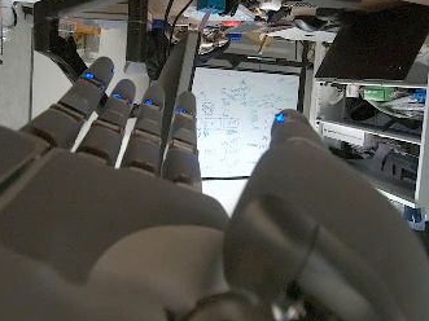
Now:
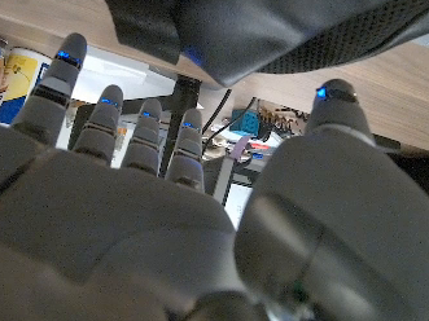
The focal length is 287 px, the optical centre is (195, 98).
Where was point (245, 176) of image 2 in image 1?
[225, 60]
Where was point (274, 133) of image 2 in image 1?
[241, 6]
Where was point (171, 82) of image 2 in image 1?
out of view
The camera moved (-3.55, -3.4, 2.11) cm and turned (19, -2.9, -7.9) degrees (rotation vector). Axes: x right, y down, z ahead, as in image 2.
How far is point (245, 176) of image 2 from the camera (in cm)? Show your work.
Match in image 1: (225, 60)
Lens distortion: small, but non-square pixels can throw off triangulation
Depth by eye: about 212.1 cm
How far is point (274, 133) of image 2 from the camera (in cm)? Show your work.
Match in image 1: (241, 6)
Lens distortion: small, but non-square pixels can throw off triangulation
Depth by eye: about 79.3 cm
